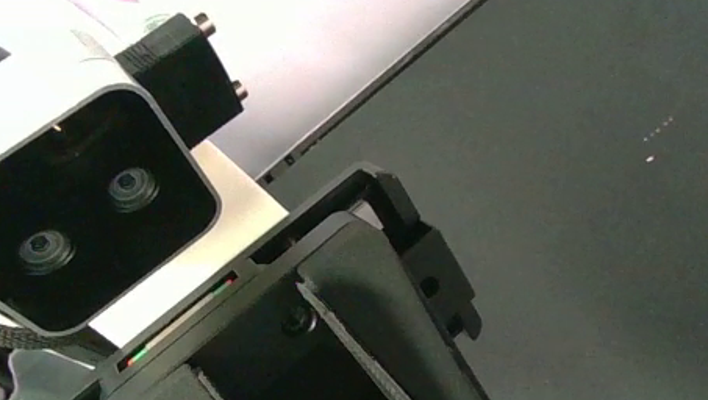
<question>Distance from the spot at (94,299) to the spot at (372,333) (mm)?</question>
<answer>53 mm</answer>
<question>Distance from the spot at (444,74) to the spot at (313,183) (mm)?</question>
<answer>172 mm</answer>
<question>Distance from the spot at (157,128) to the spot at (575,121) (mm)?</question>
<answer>514 mm</answer>
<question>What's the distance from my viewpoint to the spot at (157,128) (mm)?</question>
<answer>123 mm</answer>
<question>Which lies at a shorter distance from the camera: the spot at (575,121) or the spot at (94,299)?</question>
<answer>the spot at (94,299)</answer>
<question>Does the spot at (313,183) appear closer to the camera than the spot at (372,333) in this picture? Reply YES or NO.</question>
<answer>NO</answer>
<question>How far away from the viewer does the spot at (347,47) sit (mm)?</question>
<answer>746 mm</answer>
